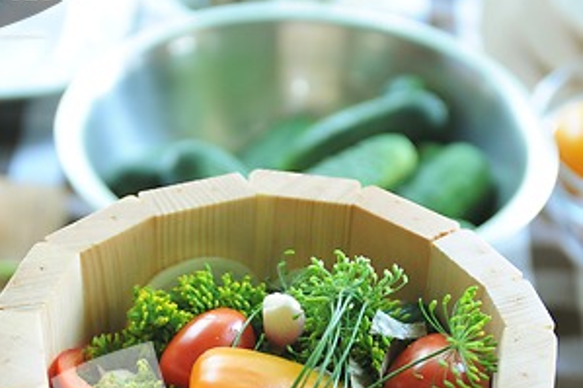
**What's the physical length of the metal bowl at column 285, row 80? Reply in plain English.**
Best guess, 28 centimetres.

